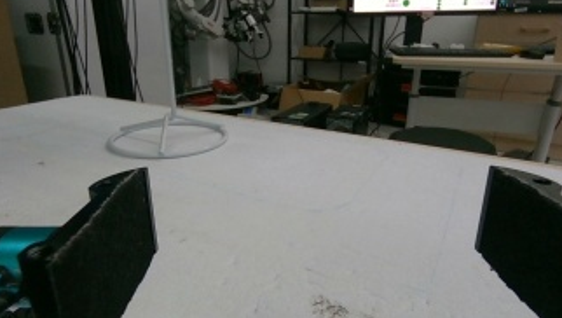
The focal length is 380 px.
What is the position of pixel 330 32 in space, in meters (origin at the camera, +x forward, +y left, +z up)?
(3.354, -0.433, 1.105)

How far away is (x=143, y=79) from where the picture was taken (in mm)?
1996

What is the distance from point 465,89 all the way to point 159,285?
8.690 feet

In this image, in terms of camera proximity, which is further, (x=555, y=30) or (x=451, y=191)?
(x=555, y=30)

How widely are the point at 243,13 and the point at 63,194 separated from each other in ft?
10.24

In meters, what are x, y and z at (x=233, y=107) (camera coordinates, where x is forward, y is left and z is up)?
(3.031, 0.383, 0.408)

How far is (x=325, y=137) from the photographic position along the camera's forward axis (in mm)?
462

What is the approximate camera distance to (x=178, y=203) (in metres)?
0.30

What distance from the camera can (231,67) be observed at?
3.60m

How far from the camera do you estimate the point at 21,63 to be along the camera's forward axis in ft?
7.38

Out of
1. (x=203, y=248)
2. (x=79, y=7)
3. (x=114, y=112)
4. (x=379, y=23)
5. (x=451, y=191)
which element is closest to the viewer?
(x=203, y=248)

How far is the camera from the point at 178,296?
0.20 meters

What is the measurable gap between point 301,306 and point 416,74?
174.0 centimetres

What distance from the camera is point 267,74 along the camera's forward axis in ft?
12.11

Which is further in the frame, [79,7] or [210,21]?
[210,21]

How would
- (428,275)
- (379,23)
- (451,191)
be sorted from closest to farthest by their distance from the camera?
(428,275), (451,191), (379,23)

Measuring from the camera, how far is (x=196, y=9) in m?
2.92

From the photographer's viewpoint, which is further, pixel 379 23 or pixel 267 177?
pixel 379 23

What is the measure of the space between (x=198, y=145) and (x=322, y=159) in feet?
0.47

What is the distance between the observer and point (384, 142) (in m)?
0.44

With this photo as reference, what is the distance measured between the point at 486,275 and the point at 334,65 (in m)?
3.31

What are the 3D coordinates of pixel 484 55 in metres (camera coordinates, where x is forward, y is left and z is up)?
(1.440, -0.764, 0.390)

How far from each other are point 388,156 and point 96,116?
422 mm
